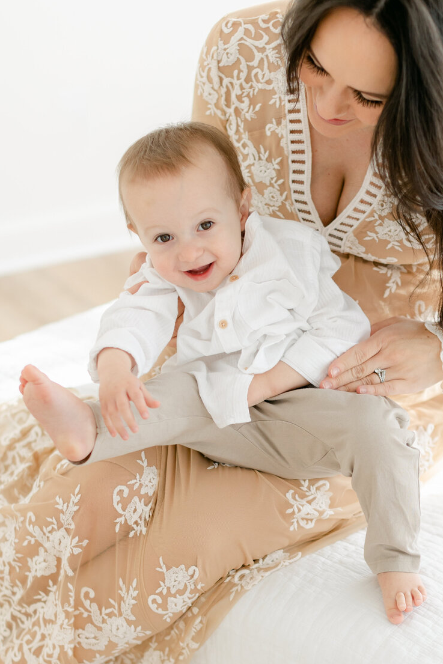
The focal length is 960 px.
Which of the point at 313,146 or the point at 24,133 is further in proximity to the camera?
the point at 24,133

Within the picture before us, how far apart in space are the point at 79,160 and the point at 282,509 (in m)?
2.28

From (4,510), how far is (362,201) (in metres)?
0.66

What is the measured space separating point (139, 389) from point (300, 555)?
33cm

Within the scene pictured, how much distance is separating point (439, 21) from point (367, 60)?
83 mm

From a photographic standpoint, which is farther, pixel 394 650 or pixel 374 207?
pixel 374 207

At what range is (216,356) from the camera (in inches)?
51.6

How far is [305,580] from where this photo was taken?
1245mm

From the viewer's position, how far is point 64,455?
3.97ft

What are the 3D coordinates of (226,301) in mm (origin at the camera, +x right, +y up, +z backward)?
(7, 40, -1261)

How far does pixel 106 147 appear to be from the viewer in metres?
3.36

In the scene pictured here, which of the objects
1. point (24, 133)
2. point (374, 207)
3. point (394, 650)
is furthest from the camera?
point (24, 133)

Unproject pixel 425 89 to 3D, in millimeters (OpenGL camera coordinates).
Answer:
(214, 254, -1018)

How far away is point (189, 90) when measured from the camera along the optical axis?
3479mm

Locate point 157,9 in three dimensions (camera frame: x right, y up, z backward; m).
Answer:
(-0.21, 1.06, -3.26)

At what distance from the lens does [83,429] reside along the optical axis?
1202mm

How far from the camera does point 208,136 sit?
4.14 ft

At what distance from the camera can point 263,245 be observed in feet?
4.22

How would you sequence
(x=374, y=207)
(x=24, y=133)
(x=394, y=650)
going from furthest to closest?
(x=24, y=133) > (x=374, y=207) > (x=394, y=650)

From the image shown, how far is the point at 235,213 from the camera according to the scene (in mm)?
1286

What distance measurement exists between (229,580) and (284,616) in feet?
0.32

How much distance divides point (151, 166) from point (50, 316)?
168cm
